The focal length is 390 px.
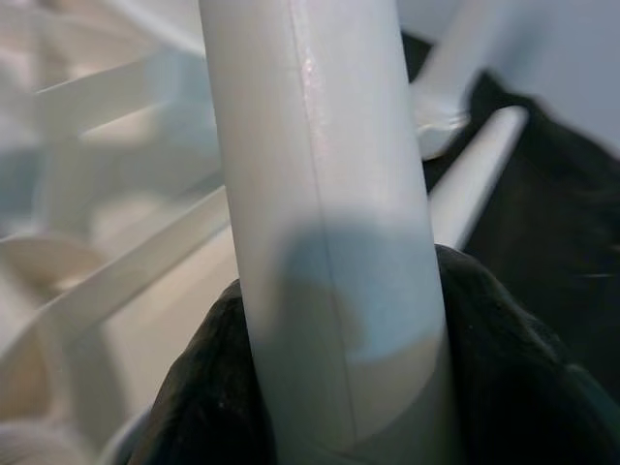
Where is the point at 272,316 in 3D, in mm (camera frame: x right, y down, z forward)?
(-6, 14, 64)

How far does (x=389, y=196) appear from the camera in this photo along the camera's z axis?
64 millimetres

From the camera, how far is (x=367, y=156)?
2.47 inches

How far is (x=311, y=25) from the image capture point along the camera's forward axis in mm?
61

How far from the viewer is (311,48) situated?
6.1 cm

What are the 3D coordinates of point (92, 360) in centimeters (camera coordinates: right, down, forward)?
(-8.9, 5.4, 15.9)

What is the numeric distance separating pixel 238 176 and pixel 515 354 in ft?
0.165

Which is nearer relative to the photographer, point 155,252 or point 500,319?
point 500,319

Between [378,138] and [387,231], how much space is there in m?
0.015

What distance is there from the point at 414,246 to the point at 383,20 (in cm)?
3.9

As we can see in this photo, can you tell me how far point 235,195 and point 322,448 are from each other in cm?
4.4

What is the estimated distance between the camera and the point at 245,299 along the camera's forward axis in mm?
68

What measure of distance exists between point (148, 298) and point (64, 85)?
0.157 m

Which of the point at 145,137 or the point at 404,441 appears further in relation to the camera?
the point at 145,137

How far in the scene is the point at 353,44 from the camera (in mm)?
63

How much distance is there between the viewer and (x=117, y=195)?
0.213 m

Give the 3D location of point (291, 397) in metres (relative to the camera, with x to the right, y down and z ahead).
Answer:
(-0.003, 0.027, 0.063)

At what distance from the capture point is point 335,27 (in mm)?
62

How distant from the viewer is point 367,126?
0.063 metres
